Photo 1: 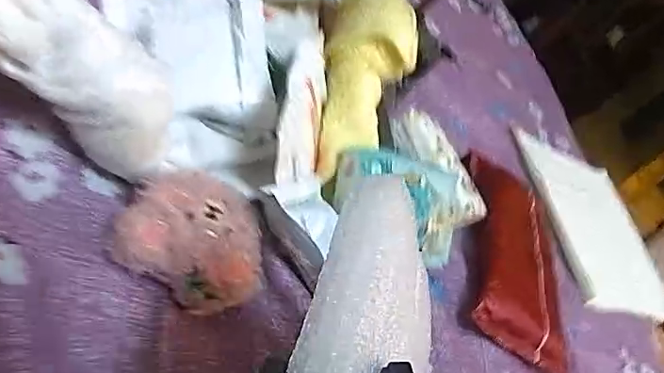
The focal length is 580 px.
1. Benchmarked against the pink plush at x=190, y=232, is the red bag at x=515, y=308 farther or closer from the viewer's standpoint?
Farther.
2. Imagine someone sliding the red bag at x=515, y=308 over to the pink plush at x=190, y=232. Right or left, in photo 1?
Left.
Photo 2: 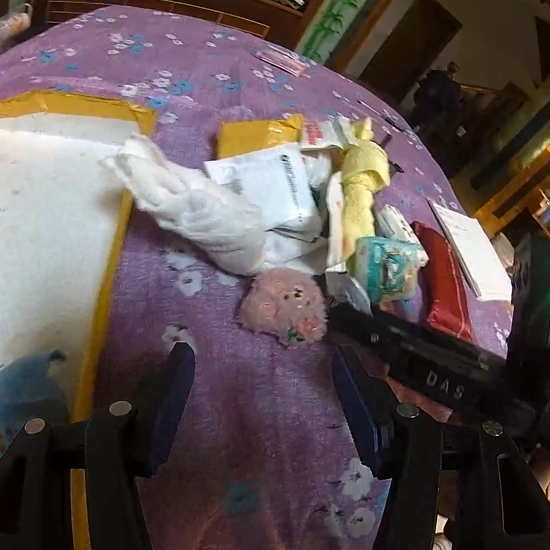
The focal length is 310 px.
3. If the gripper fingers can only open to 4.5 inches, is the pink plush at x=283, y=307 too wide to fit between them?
No.
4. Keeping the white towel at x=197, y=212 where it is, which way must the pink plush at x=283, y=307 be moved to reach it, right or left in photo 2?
Left.
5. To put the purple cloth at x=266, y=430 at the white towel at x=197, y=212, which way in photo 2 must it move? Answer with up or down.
Up.
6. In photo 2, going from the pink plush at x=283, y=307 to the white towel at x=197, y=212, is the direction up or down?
Up.
